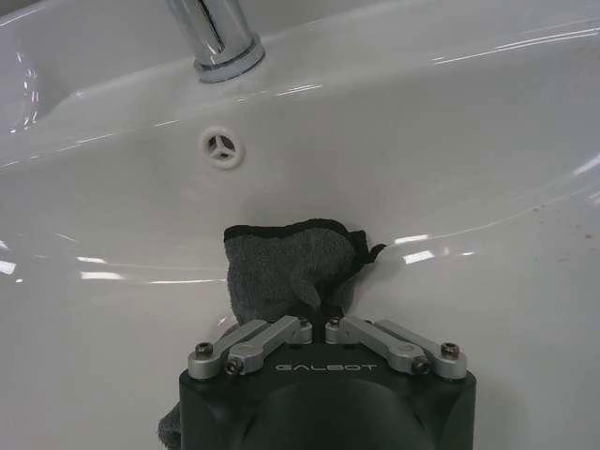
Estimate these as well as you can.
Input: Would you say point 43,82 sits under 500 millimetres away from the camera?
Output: yes
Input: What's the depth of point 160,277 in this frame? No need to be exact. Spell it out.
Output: two hundred ninety-two millimetres
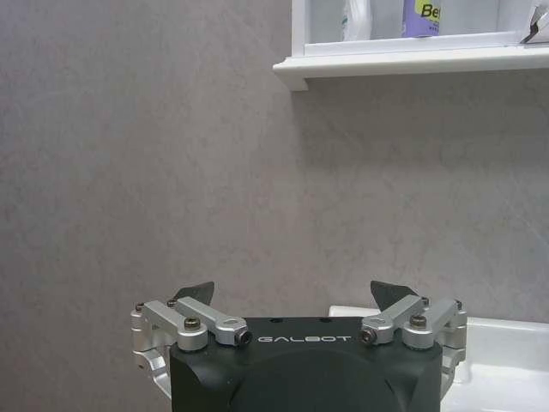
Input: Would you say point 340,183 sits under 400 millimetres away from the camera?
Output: no
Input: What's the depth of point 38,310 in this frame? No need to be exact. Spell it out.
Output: six hundred eighty-three millimetres
